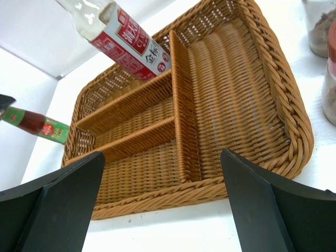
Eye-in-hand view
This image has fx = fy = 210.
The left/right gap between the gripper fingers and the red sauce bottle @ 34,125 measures 30.6 cm to the left.
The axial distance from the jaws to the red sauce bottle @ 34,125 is 23.1 cm.
